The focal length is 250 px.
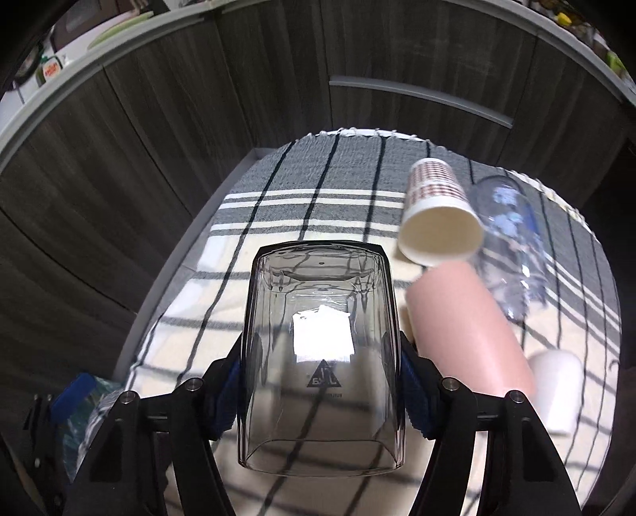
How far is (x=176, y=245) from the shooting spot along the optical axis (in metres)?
0.743

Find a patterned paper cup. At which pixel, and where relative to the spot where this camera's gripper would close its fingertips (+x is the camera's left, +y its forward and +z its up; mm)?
[437, 214], offset (-83, 30, 78)

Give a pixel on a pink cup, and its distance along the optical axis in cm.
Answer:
(469,334), 11.8 cm

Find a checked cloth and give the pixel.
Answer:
(278, 206)

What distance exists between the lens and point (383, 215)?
9.30 inches

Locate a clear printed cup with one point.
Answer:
[513,242]

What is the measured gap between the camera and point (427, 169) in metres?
0.195

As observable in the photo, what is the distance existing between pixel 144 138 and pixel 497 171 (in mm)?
798

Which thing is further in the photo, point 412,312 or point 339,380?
point 412,312

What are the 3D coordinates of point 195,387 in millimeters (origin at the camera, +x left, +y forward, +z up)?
(43, 70, -39)

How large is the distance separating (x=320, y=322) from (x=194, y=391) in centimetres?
5.3

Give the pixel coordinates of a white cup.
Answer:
[557,393]

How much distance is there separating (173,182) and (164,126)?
189mm

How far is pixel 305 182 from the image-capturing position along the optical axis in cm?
26.7

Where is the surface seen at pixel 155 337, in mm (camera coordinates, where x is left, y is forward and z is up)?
(163, 193, -63)

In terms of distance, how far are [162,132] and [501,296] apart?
2.701ft

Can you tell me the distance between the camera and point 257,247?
0.230 meters

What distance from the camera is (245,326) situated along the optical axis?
0.094m

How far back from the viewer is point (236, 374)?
8.4 centimetres

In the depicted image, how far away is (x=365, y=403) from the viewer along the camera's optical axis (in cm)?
7.7

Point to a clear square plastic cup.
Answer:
(322, 357)

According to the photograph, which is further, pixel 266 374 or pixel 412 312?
pixel 412 312

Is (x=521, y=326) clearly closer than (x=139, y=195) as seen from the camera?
Yes
